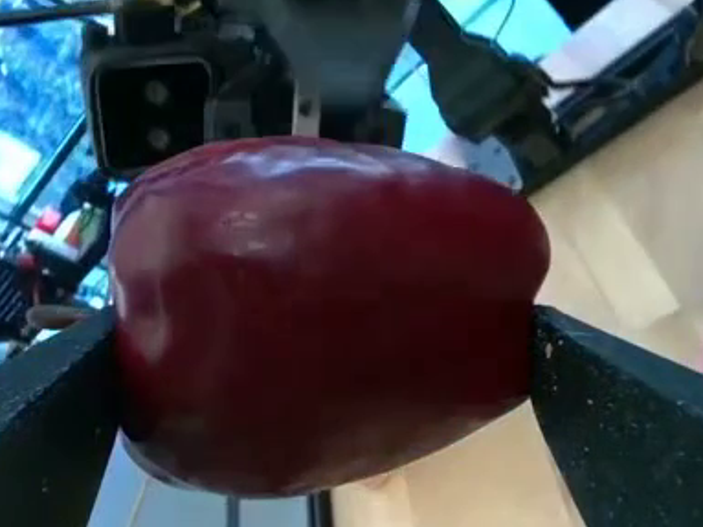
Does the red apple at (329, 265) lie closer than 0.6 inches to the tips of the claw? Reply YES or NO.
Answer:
NO
